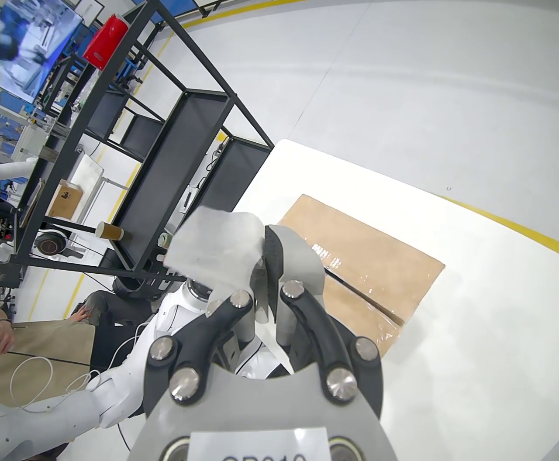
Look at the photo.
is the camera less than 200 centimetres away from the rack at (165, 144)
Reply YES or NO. YES
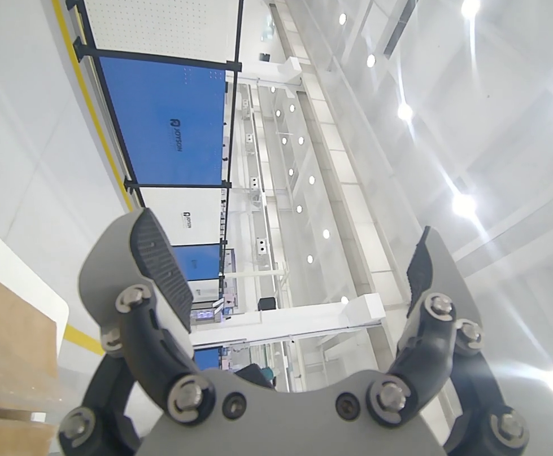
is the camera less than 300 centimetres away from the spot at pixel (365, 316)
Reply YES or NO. NO
